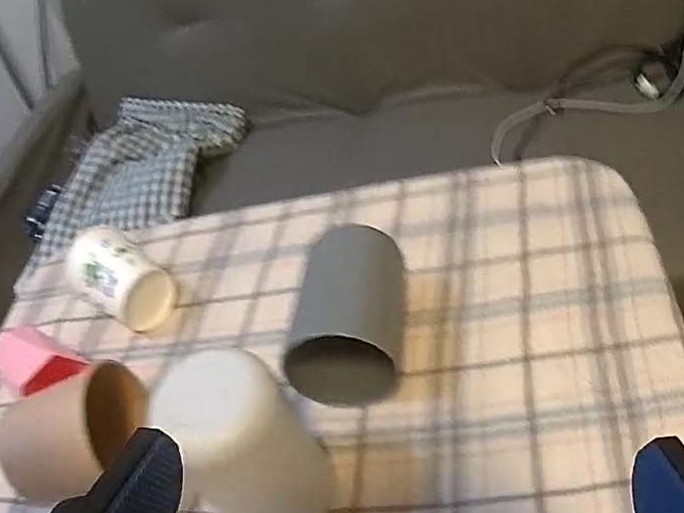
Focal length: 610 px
Operator: A crop window is centered on the grey cup located at <368, 284>. To re-center it on the white cup located at <108, 270>, which way should it slide, left or right?
Robot: left
Operator: A rangefinder aimed at the brown paper cup located at <59, 436> accidentally measured the white cup located at <108, 270> instead. Is the resulting reading for the brown paper cup located at <59, 436> too low or too high?
Robot: too high
Operator: Someone meant to say 'the left one' of the brown paper cup located at <59, 436> and the grey cup located at <368, 284>, as the camera sees them, but said 'the right one' by mistake. Which did they intend, the grey cup located at <368, 284> or the brown paper cup located at <59, 436>?
Robot: the brown paper cup
Operator: Rotating the picture 90 degrees counterclockwise, which would sit farther right, the white cup located at <108, 270> or the brown paper cup located at <59, 436>?
Robot: the brown paper cup
